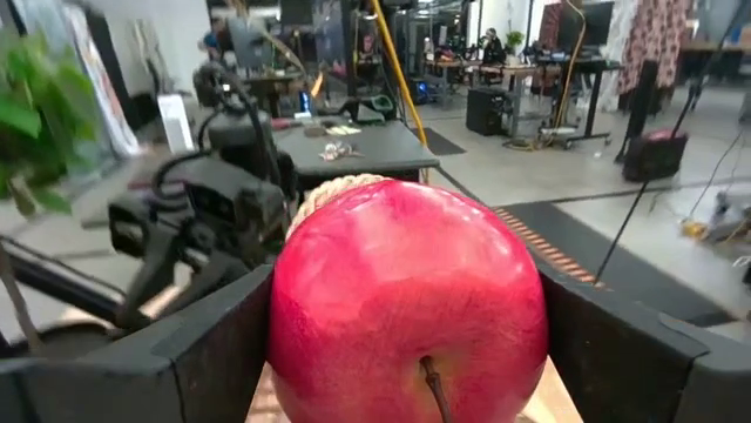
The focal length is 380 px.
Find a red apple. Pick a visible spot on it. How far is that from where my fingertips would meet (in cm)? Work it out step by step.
Where the fingertips would meet: at (409, 278), depth ≈ 10.9 cm
Red apple: at (407, 286), depth ≈ 8.0 cm
Forward = object depth - fingertip depth = 8.0 - 10.9 = -2.9 cm
Right of the fingertips ≈ -0.3 cm
Down from the fingertips ≈ -0.3 cm
Straight-line distance = √(forward² + right² + down²) = √((-2.9)² + (-0.3)² + (-0.3)²) = 2.9 cm
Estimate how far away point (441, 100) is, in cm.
576.8
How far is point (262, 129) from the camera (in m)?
0.354
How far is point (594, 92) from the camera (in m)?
4.148
